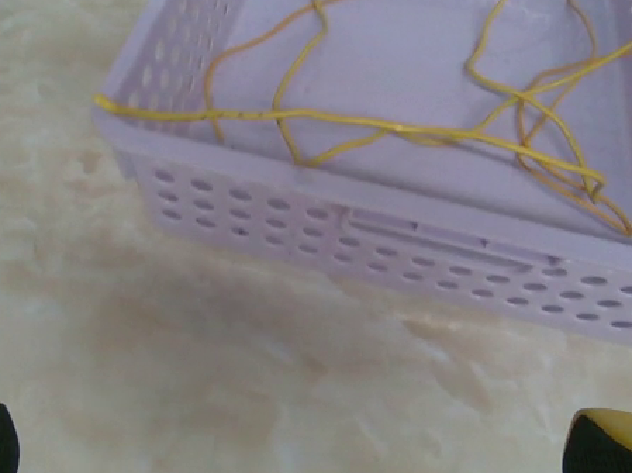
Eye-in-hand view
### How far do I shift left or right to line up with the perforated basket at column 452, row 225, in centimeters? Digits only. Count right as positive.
+5.2

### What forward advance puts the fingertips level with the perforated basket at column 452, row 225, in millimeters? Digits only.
90

